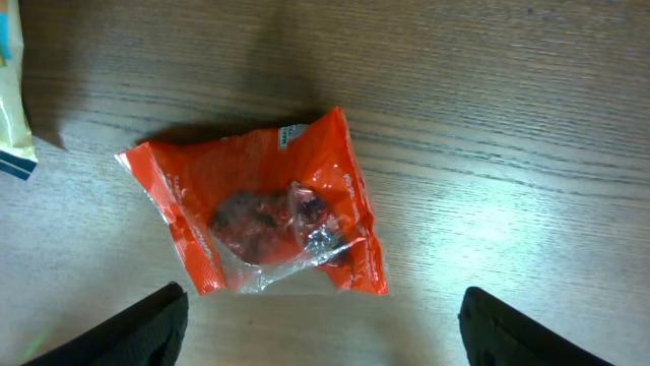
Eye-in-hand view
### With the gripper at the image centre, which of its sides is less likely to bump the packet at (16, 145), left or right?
right

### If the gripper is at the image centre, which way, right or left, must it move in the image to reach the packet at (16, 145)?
left

